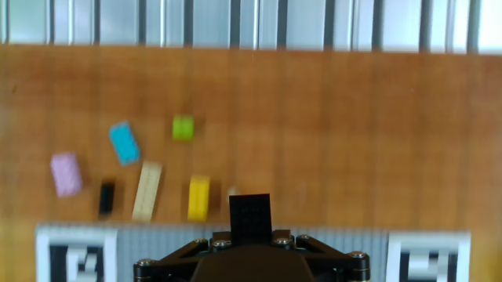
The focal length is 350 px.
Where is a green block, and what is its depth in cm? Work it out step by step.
Location: (183, 121)
Edge pixels: (183, 116), (183, 140)
Span in pixels = 140 - 116 = 24 px
True span ≈ 2.1 cm
Distance = focal length * true span / span in pixels = 350 * 2.1 / 24 = 30.6 cm
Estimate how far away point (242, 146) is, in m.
0.302
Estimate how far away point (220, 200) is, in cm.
30.4
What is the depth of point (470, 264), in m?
0.299
